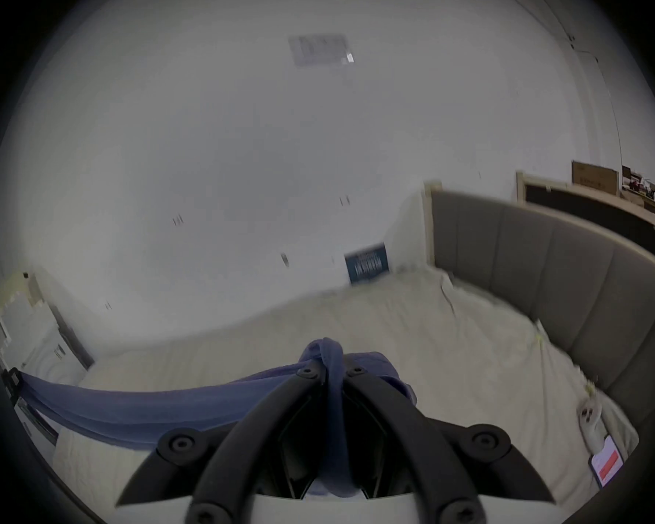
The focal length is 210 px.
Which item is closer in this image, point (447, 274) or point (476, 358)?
point (476, 358)

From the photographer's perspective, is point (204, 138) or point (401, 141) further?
point (401, 141)

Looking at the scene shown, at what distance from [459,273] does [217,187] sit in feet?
2.852

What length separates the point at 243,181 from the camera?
63.7cm

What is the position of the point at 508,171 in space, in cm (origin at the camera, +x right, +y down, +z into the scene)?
(105.0, -54.4, 83.5)

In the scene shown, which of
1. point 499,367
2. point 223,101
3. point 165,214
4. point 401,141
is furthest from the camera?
point 401,141

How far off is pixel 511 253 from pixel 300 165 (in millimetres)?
682

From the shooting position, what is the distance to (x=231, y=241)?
0.698 m

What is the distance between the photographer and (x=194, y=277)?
706mm

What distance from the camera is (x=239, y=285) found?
757mm

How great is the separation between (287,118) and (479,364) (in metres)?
0.880

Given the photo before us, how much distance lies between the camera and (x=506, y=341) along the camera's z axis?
0.342 metres

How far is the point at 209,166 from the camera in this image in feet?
1.942

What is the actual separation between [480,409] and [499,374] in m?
0.093

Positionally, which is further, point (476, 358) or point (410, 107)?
point (410, 107)

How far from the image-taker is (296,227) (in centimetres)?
73.2

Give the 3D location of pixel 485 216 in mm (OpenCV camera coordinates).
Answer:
(424, -125, 448)

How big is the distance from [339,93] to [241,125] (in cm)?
35.6

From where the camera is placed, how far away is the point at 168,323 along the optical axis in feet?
2.428

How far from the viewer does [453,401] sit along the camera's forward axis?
0.954ft

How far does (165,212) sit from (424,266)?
1005mm

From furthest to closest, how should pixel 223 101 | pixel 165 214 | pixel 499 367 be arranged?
pixel 165 214 → pixel 223 101 → pixel 499 367

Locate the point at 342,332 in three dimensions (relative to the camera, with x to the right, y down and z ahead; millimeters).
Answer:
(42, 204, 577)
